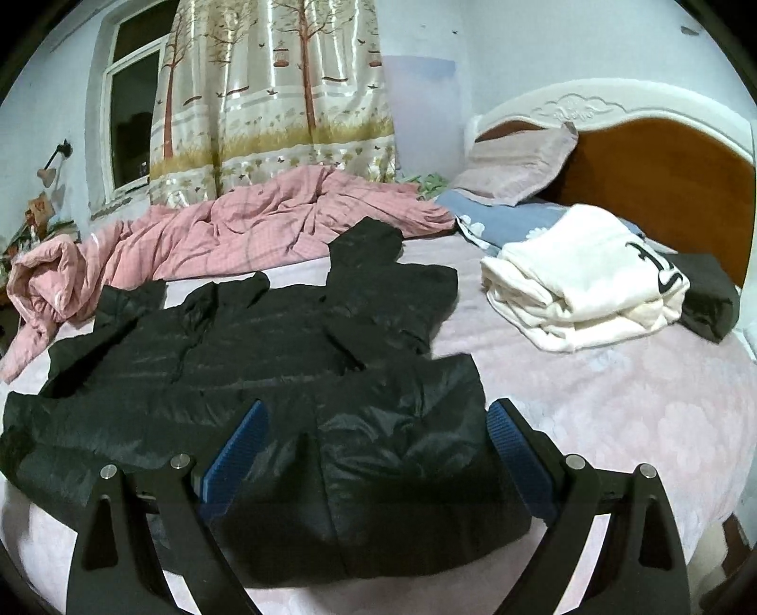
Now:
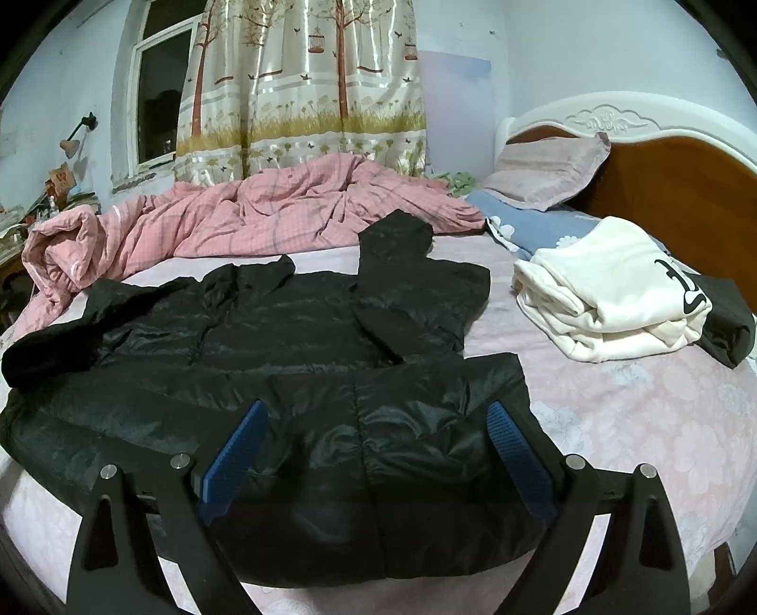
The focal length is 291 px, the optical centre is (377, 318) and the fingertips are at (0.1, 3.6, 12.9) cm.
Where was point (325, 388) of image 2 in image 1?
[288, 399]
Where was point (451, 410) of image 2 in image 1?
[406, 413]
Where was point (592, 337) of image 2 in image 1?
[563, 327]
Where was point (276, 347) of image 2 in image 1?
[249, 362]
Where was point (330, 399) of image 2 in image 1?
[292, 409]
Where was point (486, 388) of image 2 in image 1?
[440, 389]
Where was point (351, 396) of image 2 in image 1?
[310, 405]
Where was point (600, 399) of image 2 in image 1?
[574, 387]
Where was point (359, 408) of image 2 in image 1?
[317, 417]
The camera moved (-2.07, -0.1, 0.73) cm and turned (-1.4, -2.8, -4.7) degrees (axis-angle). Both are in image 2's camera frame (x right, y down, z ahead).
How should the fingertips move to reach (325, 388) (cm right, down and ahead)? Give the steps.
In image 1: (288, 399)
Lens distortion: too large to triangulate
Estimated depth ≈ 17.3 cm
Right of the camera ≈ -3.2 cm
Down from the camera ≈ 4.3 cm
From the fingertips = (right, down, depth) − fingertips = (-3.2, 4.3, 17.3) − (0.1, 3.6, 12.9) = (-3.3, 0.7, 4.4) cm
Between the fingers? no
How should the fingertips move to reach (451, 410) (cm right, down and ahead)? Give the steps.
In image 1: (406, 413)
Lens distortion: too large to triangulate
Estimated depth ≈ 14.8 cm
Right of the camera ≈ 3.9 cm
Down from the camera ≈ 4.9 cm
From the fingertips = (right, down, depth) − fingertips = (3.9, 4.9, 14.8) − (0.1, 3.6, 12.9) = (3.8, 1.3, 1.9) cm
Between the fingers? maybe
